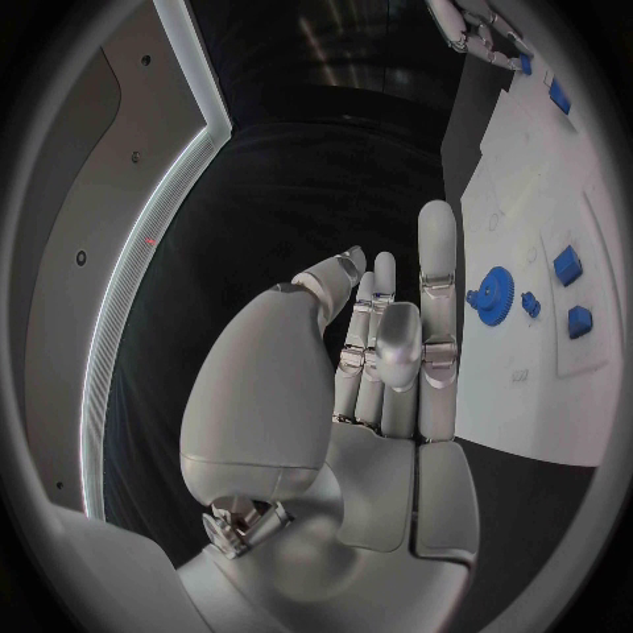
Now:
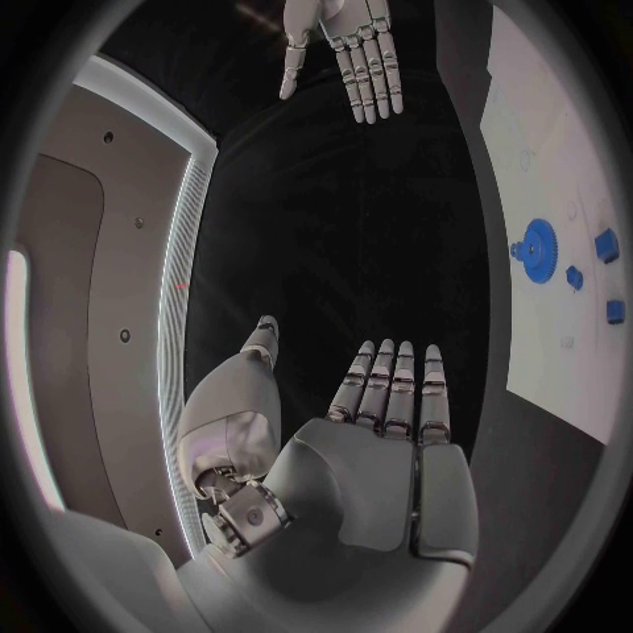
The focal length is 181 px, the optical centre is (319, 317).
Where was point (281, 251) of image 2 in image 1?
[254, 252]
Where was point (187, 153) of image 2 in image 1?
[204, 122]
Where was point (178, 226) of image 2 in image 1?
[169, 182]
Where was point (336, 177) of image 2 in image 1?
[325, 210]
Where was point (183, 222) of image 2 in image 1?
[175, 182]
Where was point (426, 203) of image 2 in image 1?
[398, 263]
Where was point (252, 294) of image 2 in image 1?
[213, 281]
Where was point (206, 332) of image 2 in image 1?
[157, 299]
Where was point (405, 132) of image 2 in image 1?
[397, 198]
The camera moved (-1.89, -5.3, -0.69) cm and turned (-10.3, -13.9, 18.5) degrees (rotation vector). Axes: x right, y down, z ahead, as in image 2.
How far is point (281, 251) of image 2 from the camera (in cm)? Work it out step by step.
Match in image 1: (254, 252)
Lens distortion: too large to triangulate
Depth by eye ~ 74.0 cm
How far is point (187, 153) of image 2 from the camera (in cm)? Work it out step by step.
Match in image 1: (204, 122)
Lens distortion: too large to triangulate
Depth by eye ~ 98.2 cm
